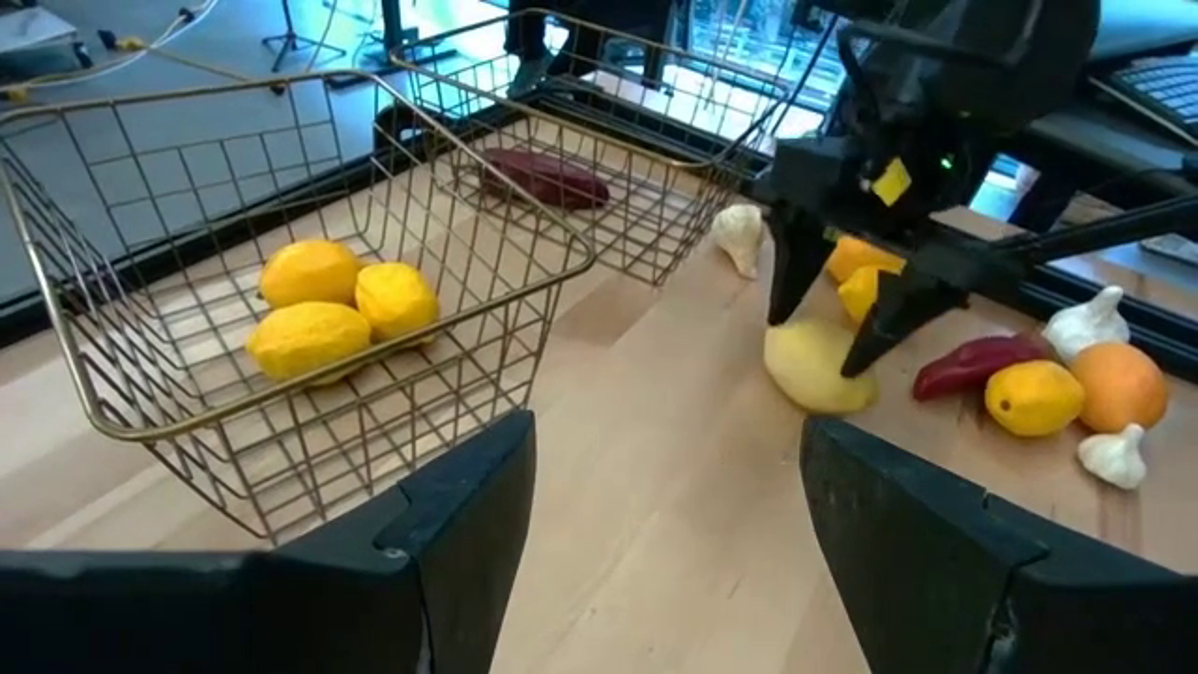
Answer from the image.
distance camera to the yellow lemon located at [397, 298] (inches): 15.3
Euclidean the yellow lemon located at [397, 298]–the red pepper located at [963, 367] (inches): 15.6
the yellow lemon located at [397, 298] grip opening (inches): 1.8
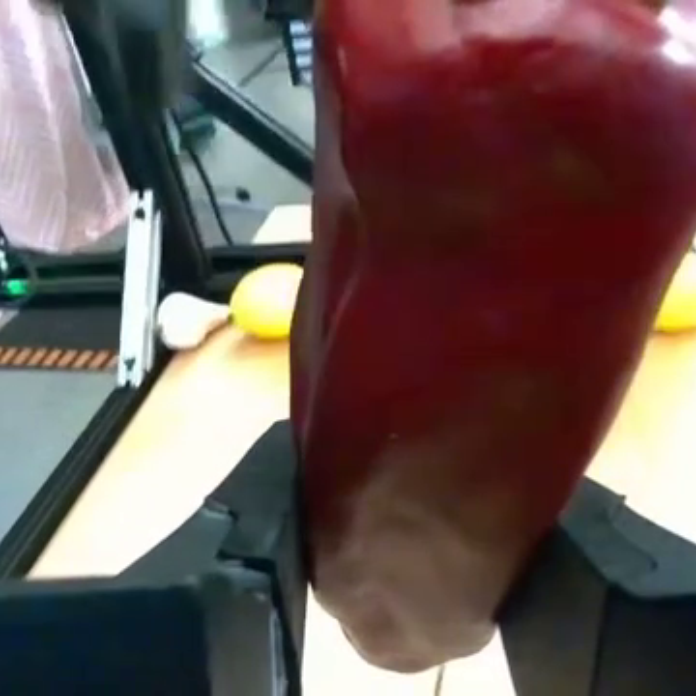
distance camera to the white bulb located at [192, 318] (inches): 19.3
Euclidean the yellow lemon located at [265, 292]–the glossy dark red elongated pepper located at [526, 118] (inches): 16.7
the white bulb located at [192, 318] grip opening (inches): 1.8
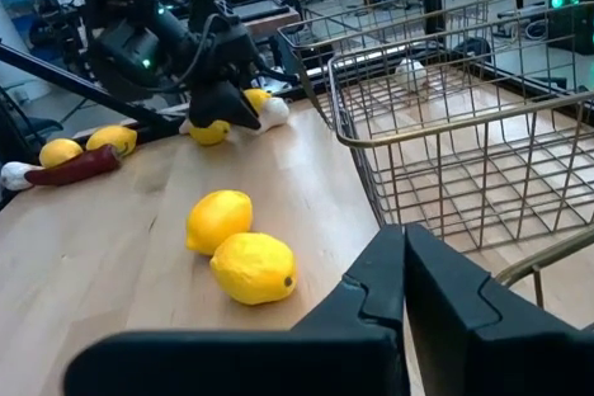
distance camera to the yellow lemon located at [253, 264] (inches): 11.3
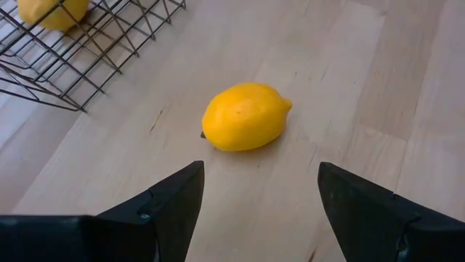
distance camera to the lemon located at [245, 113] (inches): 6.7
